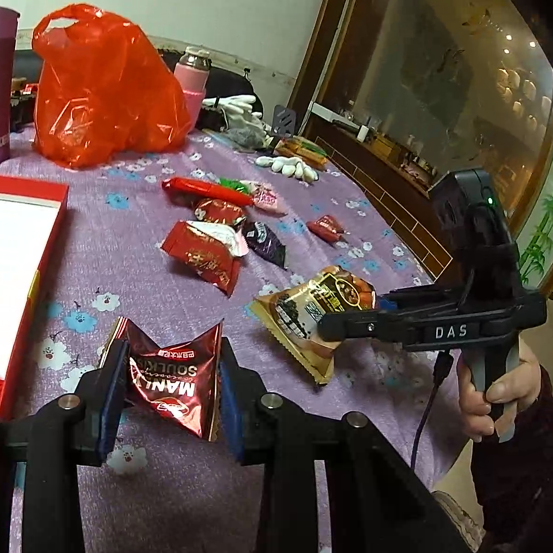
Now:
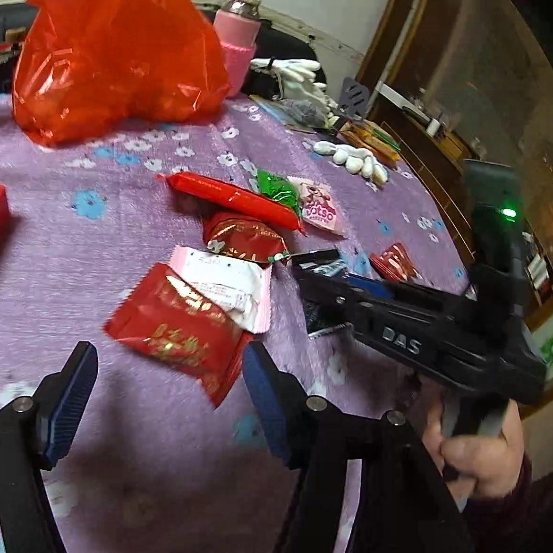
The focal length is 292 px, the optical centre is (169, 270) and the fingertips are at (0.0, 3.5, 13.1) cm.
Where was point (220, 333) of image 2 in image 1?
[223, 252]
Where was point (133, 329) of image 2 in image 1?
[176, 250]
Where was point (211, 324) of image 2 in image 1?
[217, 248]
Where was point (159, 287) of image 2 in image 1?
[184, 232]
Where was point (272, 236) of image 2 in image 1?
[237, 211]
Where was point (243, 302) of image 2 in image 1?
[230, 240]
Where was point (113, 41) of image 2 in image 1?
[116, 92]
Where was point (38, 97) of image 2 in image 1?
[66, 132]
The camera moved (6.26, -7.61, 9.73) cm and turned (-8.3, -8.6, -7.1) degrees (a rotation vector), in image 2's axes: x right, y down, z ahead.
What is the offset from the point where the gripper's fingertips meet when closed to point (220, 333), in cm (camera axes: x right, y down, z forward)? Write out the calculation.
Match in image 1: (223, 252)
Lens distortion: small
Without the rotation = (223, 252) rotated by (8.3, 8.6, 7.1) degrees = (276, 217)
Disparity in y = 217 - 333 = -116 px
Pixels from centre = 217 - 270 = -53 px
Depth = (focal length * move down - pixels from centre * move ahead) / disparity = (292 * (-7.61) - (-53) * 9.73) / (-116) = (-2222.12 - (-515.69)) / (-116) = -1706.43 / (-116) = 14.7 cm
Right of the camera = (x - centre x) * depth / focal length = (220 - 169) * 14.7 / 292 = 2.6 cm
Down from the camera = (y - centre y) * depth / focal length = (333 - 270) * 14.7 / 292 = 3.2 cm
Offset = (right, down, depth) - fingertips = (2.6, 3.2, 14.7) - (0.0, 3.5, 13.1) = (2.6, -0.3, 1.6) cm
Would the fingertips close on that exact spot? no
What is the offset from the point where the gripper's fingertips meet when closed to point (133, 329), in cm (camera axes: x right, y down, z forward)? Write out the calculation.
Match in image 1: (176, 250)
Lens distortion: small
Without the rotation = (176, 250) rotated by (8.3, 8.6, 7.1) degrees = (226, 210)
Disparity in y = 210 - 329 = -119 px
Pixels from centre = 210 - 270 = -60 px
Depth = (focal length * move down - pixels from centre * move ahead) / disparity = (292 * (-7.61) - (-60) * 9.73) / (-119) = (-2222.12 - (-583.8)) / (-119) = -1638.32 / (-119) = 13.8 cm
Right of the camera = (x - centre x) * depth / focal length = (133 - 169) * 13.8 / 292 = -1.7 cm
Down from the camera = (y - centre y) * depth / focal length = (329 - 270) * 13.8 / 292 = 2.8 cm
Offset = (right, down, depth) - fingertips = (-1.7, 2.8, 13.8) - (0.0, 3.5, 13.1) = (-1.7, -0.7, 0.7) cm
Would the fingertips close on that exact spot? maybe
